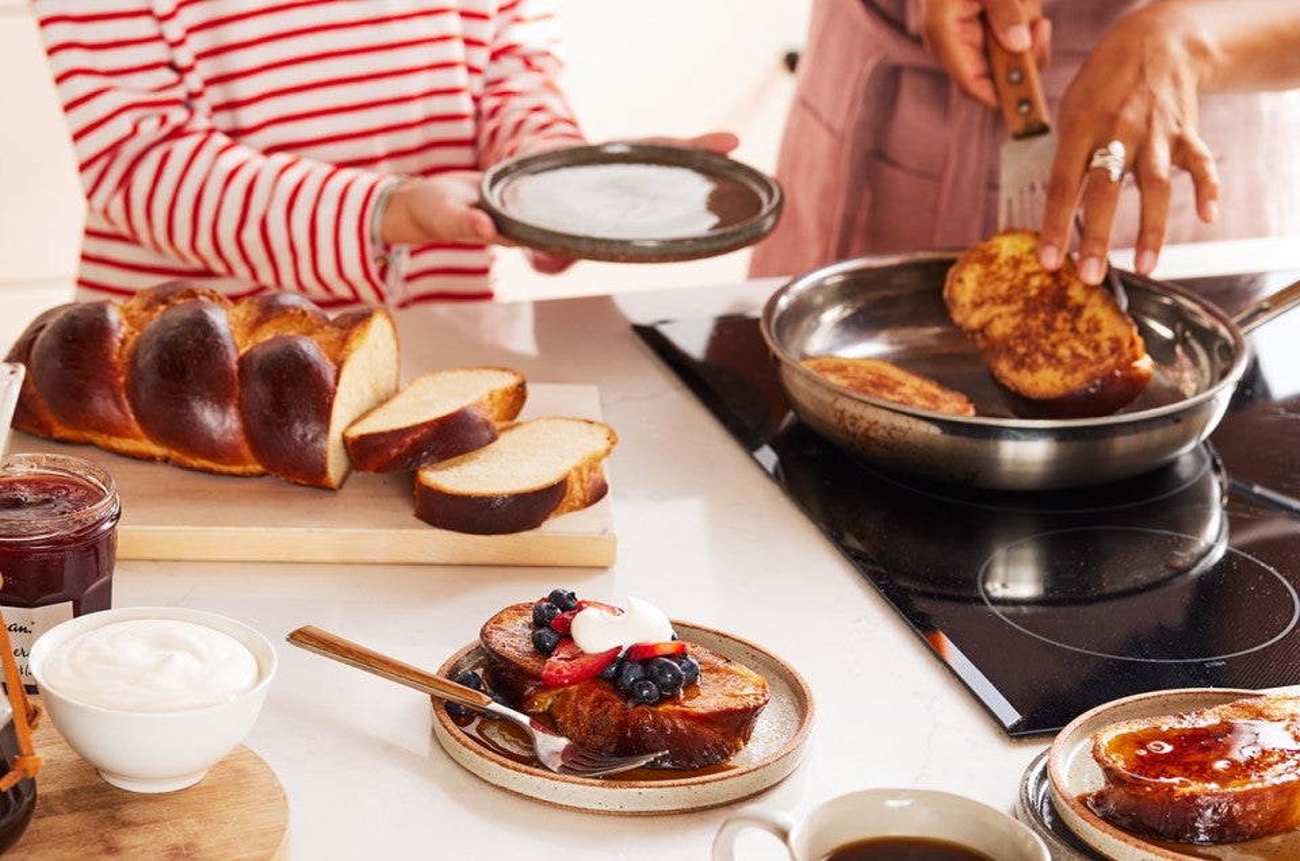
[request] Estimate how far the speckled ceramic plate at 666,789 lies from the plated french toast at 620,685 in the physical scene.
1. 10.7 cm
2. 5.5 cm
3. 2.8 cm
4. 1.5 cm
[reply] 2
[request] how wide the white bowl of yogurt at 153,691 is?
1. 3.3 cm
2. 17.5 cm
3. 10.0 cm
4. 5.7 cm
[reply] 3
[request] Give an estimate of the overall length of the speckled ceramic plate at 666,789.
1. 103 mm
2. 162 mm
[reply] 2
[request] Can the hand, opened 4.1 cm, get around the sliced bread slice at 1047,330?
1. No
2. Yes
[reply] 1
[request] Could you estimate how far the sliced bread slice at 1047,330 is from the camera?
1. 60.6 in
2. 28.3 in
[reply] 1
